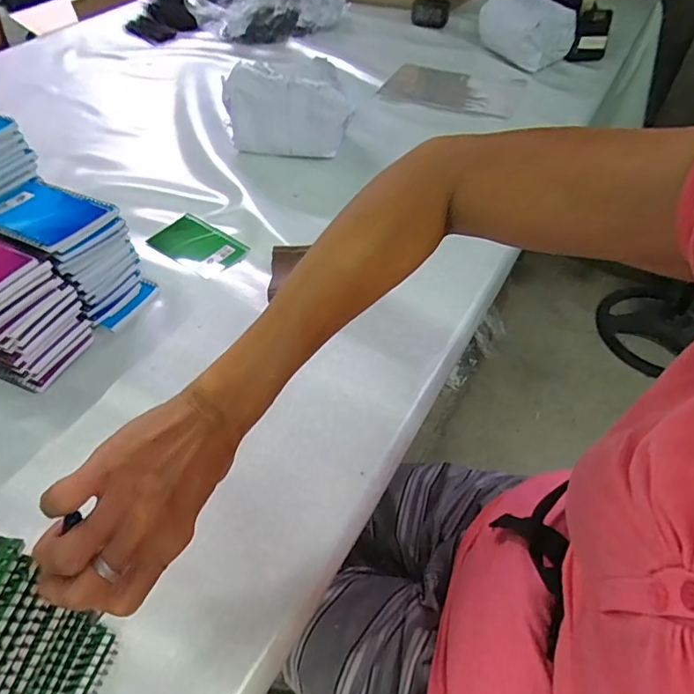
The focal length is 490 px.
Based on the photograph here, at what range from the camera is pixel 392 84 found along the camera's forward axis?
1.027 m

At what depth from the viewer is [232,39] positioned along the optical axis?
119.3cm

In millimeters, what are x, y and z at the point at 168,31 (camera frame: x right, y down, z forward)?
(-457, -808, 1247)

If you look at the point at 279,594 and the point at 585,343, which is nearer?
the point at 279,594

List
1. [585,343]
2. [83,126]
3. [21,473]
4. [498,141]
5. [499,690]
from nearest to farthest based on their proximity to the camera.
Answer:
[498,141], [499,690], [21,473], [83,126], [585,343]

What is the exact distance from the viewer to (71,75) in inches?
43.69

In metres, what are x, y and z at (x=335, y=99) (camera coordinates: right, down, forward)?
(-0.018, -0.371, 0.736)

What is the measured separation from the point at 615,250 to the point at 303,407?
12.06 inches

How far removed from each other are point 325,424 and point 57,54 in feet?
3.929

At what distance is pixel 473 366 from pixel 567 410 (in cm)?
31.8

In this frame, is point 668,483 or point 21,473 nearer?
point 668,483

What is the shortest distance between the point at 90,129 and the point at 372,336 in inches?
29.24

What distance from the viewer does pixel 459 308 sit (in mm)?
587

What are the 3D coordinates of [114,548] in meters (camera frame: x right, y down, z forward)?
(-0.121, 0.104, 0.250)

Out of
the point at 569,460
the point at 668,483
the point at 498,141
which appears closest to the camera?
the point at 668,483

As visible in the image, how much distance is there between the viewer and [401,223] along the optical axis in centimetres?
33.5

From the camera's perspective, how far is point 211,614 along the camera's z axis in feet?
1.198

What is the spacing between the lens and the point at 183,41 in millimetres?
1190

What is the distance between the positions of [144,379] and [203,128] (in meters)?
0.600

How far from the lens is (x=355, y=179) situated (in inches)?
33.15

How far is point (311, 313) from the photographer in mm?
330

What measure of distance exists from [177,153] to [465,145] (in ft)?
1.957

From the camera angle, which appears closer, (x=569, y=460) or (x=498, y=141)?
(x=498, y=141)
